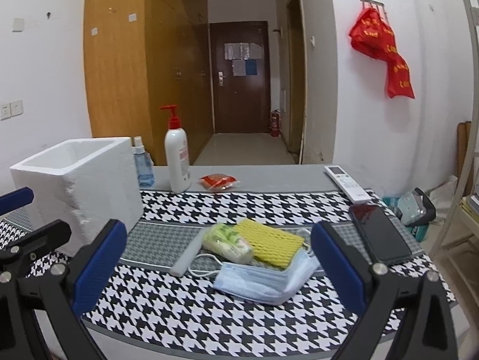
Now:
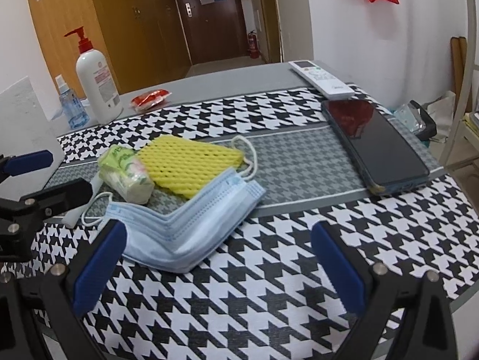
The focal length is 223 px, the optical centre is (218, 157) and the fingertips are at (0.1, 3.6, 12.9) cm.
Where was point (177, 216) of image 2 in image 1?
[288, 273]
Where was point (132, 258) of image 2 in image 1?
[244, 297]
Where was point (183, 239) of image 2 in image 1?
[286, 285]
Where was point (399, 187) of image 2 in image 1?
[392, 261]
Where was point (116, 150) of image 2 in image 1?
[223, 227]
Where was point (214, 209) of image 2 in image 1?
[297, 271]
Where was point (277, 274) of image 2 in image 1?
[328, 304]
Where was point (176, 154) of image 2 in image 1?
[262, 235]
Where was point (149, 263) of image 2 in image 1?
[259, 299]
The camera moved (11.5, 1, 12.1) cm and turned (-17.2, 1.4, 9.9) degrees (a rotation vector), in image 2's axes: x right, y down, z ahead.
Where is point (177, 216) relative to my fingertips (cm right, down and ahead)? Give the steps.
Same point in image 1: (288, 273)
Lens distortion: too large to triangulate
Depth by eye: about 12.9 cm
Right of the camera = (x - centre x) * depth / focal length = (177 - 218) * 12.9 / 223 = -2.4 cm
Down from the camera = (y - centre y) * depth / focal length = (216 - 157) * 12.9 / 223 = 3.4 cm
From the fingertips = (right, down, depth) - fingertips = (-2.4, 3.4, 12.9) - (0.1, 3.6, 12.9) = (-2.5, -0.2, 0.0) cm
Between the fingers? maybe
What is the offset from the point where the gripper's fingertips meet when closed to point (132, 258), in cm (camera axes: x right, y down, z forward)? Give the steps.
Same point in image 1: (244, 297)
Lens distortion: too large to triangulate
Depth by eye: about 14.8 cm
Right of the camera: about -6.6 cm
Down from the camera: about 7.7 cm
From the fingertips = (right, down, depth) - fingertips = (-6.6, 7.7, 14.8) - (0.1, 3.6, 12.9) = (-6.7, 4.1, 1.9) cm
Between the fingers? no
